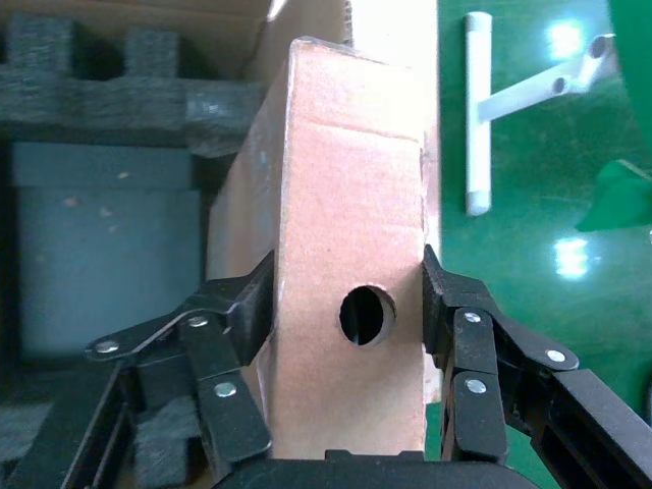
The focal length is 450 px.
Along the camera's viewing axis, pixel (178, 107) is 13.9 in out.
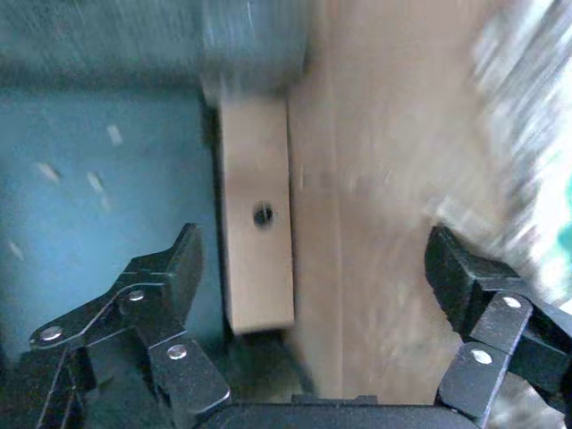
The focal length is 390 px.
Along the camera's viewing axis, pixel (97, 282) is 12.4 in out.
